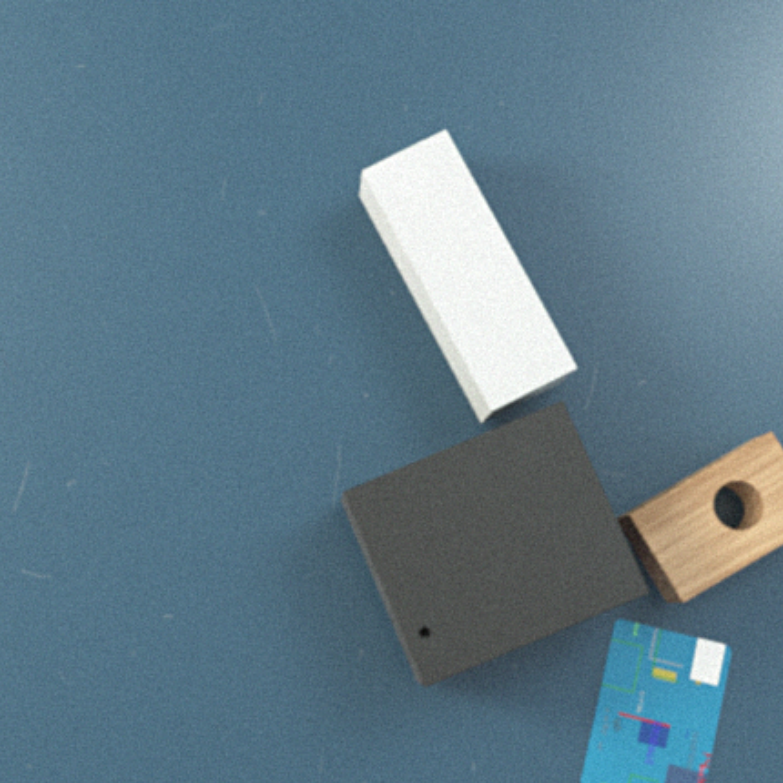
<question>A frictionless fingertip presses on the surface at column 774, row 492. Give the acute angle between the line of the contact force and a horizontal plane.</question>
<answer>~90°.</answer>
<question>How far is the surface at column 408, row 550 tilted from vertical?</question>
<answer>~90°.</answer>
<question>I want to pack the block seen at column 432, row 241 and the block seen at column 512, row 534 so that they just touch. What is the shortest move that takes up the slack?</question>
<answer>~0.3 in.</answer>
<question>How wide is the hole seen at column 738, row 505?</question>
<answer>~0.9 in.</answer>
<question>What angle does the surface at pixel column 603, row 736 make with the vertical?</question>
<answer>~90°.</answer>
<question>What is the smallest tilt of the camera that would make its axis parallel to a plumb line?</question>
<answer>~11°.</answer>
